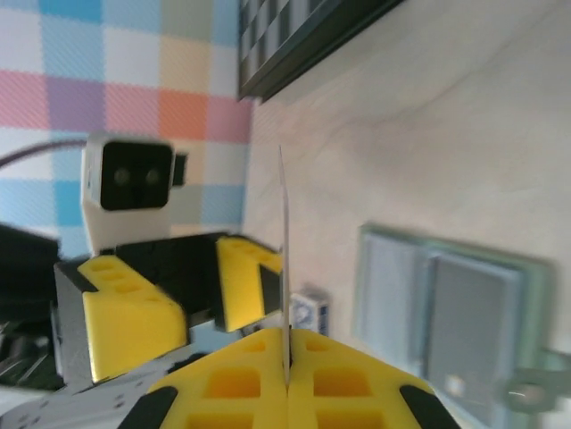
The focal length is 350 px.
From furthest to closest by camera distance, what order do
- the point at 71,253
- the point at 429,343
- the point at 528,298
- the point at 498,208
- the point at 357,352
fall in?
1. the point at 71,253
2. the point at 429,343
3. the point at 498,208
4. the point at 528,298
5. the point at 357,352

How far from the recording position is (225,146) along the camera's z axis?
0.702 meters

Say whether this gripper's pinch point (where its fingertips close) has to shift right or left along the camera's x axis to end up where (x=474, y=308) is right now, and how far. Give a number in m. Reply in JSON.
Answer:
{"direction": "right", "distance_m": 0.109}

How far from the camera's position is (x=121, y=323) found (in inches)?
5.14

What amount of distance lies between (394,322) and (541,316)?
0.345ft

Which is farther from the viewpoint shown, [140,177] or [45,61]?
[45,61]

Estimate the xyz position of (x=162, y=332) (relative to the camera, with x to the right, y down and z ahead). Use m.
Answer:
(-0.045, 0.044, 0.131)

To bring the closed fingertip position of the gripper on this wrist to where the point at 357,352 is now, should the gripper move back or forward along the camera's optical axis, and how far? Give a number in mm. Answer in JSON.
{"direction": "back", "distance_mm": 18}

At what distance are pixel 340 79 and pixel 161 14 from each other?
15.88 inches

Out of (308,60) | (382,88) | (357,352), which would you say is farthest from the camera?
(308,60)

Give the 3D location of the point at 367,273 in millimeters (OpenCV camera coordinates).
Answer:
(73, 49, 298)

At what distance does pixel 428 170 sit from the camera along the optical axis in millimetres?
245

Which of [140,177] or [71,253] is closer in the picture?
[140,177]

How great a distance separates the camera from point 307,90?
427mm

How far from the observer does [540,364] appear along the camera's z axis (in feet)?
0.563

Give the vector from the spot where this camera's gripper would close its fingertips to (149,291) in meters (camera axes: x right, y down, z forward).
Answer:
(-0.055, -0.004, 0.049)

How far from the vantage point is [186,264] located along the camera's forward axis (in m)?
0.221

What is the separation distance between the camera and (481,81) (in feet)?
0.675

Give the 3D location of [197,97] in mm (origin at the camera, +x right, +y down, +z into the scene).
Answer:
(-156, -219, 652)

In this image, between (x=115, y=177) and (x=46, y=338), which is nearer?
(x=115, y=177)

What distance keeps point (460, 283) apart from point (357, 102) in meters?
0.192

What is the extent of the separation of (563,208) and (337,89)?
24.3 cm

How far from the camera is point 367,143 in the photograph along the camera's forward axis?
0.312 meters

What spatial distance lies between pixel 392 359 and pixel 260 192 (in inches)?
15.21

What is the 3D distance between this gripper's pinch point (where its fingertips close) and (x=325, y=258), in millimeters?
299

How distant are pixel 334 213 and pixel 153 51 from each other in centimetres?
45.7

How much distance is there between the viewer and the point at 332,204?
372 millimetres
